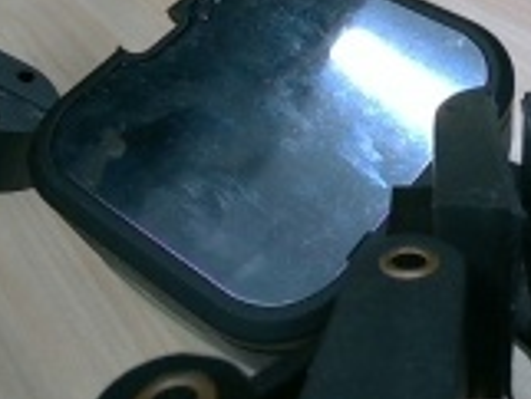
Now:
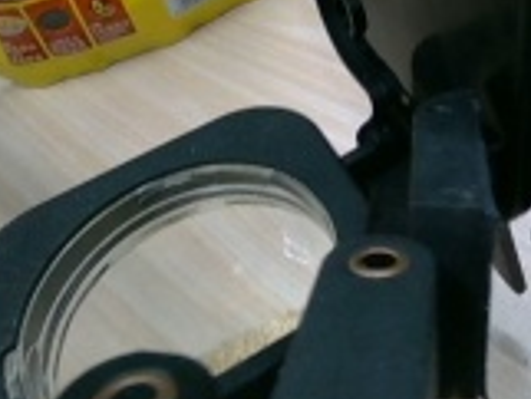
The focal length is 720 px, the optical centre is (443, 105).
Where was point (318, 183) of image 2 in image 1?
moved
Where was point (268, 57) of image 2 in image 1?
out of view
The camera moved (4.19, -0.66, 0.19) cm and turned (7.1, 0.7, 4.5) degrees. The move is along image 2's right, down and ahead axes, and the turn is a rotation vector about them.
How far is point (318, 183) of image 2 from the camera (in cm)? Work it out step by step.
Same point in image 1: it moved, so can't triangulate
Depth: about 13.1 cm
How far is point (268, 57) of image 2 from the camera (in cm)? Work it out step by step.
Same point in image 1: out of view, so can't triangulate
Depth: about 30.2 cm
